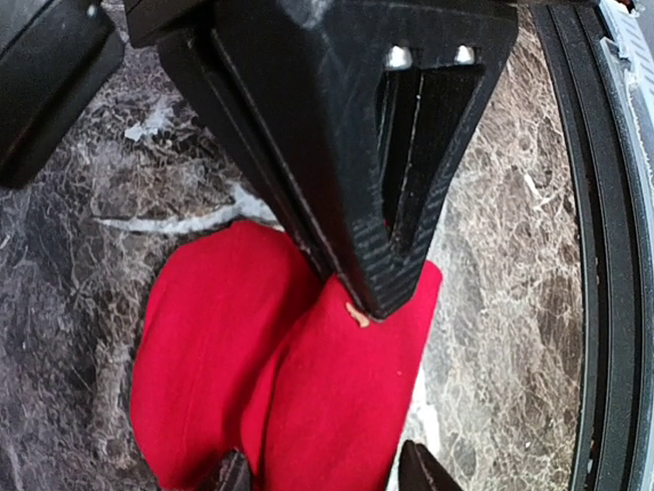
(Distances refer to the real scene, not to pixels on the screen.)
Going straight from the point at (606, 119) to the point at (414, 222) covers 17 centimetres.
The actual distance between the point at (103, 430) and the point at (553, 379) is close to 16 centimetres.
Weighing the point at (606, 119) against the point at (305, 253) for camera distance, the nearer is the point at (305, 253).
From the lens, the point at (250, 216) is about 12 centimetres away.
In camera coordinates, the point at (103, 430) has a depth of 9 centimetres.
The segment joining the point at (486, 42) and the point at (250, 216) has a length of 8 centimetres.
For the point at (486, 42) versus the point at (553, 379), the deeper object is the point at (553, 379).
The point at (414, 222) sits 9 centimetres from the camera.
